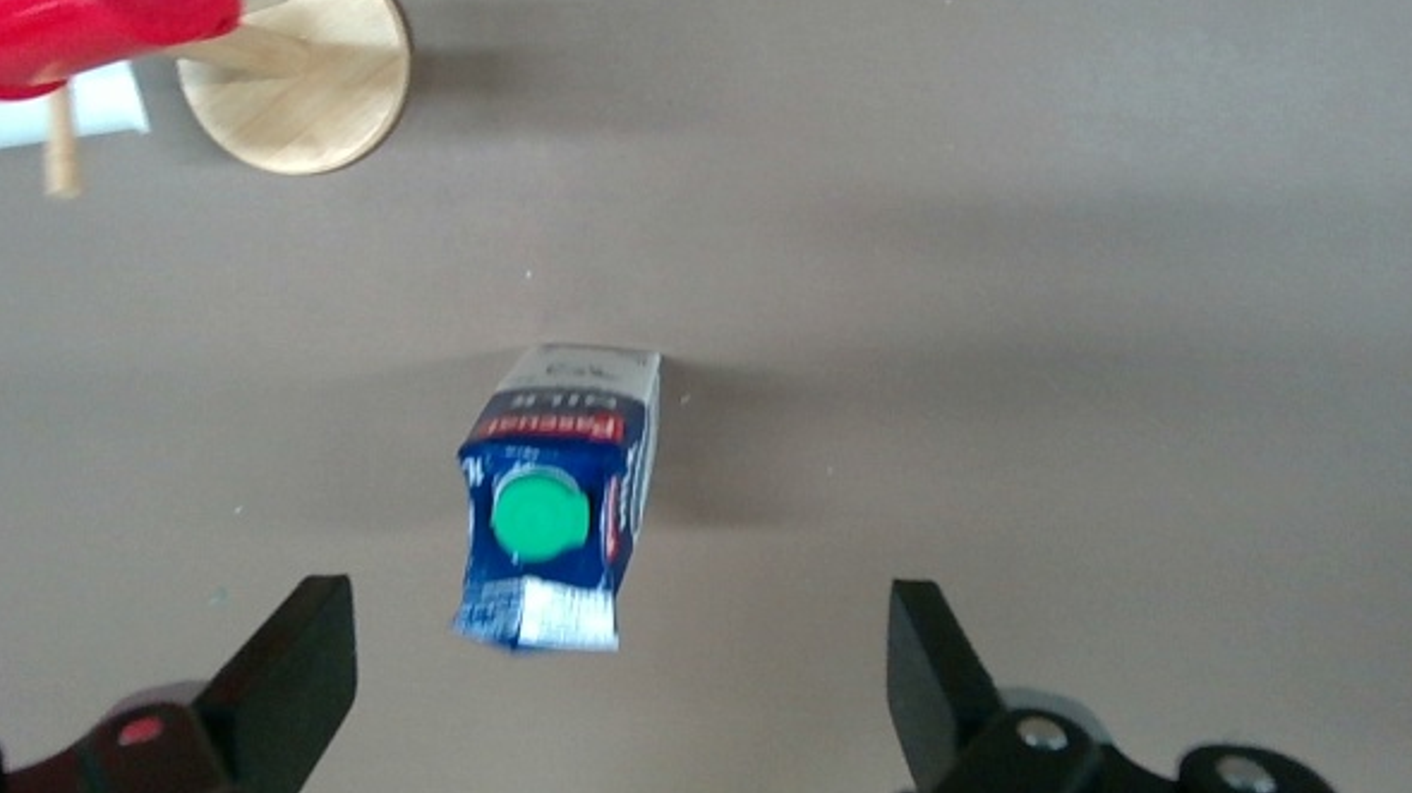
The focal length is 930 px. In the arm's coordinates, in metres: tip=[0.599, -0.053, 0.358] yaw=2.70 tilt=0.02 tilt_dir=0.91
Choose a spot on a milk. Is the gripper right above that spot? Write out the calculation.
Milk: at (554, 501)
Spot straight below the gripper: (665, 323)
Offset right in the picture ~ -0.038 m
Offset up in the picture ~ -0.038 m
Picture right, in the arm's axes = (cos(yaw), sin(yaw)) = (cos(2.70), sin(2.70)) = (-0.904, 0.427)
Picture up, in the arm's axes = (-sin(yaw), cos(yaw)) = (-0.427, -0.904)
Move = offset right * picture right + offset up * picture up = -0.038 * (-0.904, 0.427) + (-0.038) * (-0.427, -0.904) = (0.051, 0.018) m
Goal = tip + move = (0.599, -0.053) + (0.051, 0.018) = (0.650, -0.035) m
Distance to move = sqrt(0.051**2 + 0.018**2) = 0.054 m
Lined up (within 0.02 m)? 0.054 >= 0.02, so no
